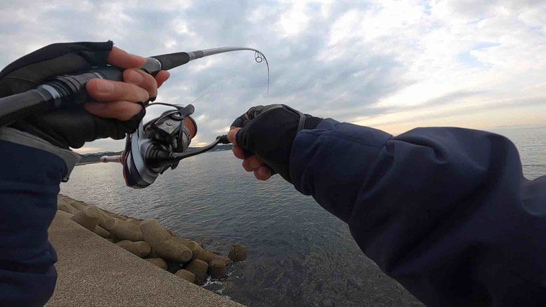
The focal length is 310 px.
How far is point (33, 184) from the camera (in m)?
0.290
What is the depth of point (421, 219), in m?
0.256
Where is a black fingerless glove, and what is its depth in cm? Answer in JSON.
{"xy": [272, 134], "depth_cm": 37.4}
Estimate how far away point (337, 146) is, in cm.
31.6
